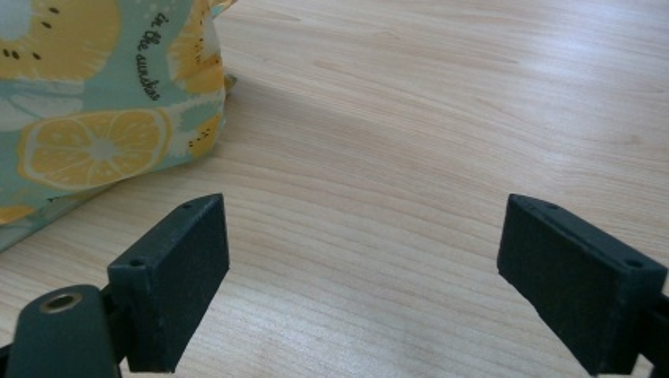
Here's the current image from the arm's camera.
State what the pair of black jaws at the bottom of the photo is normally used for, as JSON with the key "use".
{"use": "gripping and holding objects"}

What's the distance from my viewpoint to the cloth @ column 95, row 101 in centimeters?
14.4

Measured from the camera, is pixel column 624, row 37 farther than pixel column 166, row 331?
Yes.

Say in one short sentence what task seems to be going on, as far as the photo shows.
An open, empty gripper is positioned over a table near a fabric-like item, perhaps to pick something up.

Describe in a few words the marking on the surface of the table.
Pale wood grain

